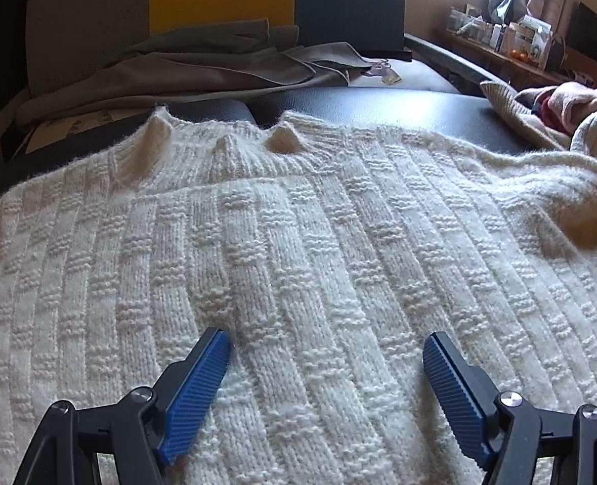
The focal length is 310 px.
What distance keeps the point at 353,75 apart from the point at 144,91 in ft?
1.43

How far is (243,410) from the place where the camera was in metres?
0.10

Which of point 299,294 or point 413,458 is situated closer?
point 413,458

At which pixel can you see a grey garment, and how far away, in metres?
(192,68), 0.528 metres

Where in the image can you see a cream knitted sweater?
(313,260)

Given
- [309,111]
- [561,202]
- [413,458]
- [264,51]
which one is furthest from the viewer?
[264,51]

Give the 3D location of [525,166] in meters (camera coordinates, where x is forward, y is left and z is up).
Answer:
(0.202, -0.184, 0.064)

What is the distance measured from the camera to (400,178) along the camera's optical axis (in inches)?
7.47

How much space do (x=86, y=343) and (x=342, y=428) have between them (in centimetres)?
11.4

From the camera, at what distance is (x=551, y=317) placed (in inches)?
4.83

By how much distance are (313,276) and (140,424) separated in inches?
3.74

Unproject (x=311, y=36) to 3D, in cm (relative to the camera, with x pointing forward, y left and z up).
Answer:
(70.1, -2.2, 54.7)

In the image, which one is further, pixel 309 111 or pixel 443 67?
pixel 443 67

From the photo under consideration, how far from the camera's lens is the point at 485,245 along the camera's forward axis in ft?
0.51

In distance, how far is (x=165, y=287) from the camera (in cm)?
13.4

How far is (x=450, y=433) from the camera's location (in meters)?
0.09

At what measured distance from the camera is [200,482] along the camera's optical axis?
0.268 feet

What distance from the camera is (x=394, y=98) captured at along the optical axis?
0.34 meters

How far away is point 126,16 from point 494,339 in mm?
886
